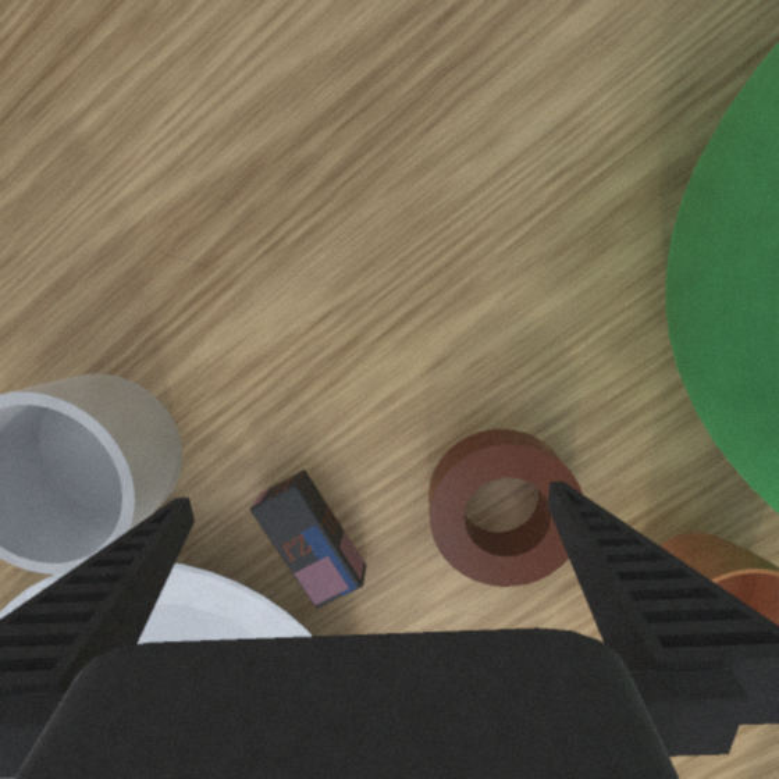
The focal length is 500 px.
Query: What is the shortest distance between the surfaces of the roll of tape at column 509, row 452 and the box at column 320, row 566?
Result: 3 cm
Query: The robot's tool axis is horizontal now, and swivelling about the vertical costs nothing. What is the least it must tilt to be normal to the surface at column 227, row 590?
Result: 59°
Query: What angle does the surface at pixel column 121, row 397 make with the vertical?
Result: 2°
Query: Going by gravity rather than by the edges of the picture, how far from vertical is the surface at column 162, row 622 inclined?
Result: 90°
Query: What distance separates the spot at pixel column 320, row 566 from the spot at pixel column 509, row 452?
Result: 9 cm
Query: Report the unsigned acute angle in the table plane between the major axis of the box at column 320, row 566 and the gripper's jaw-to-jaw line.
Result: 63°
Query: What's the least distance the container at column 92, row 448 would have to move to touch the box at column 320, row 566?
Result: 3 cm
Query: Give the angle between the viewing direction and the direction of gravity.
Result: 13°
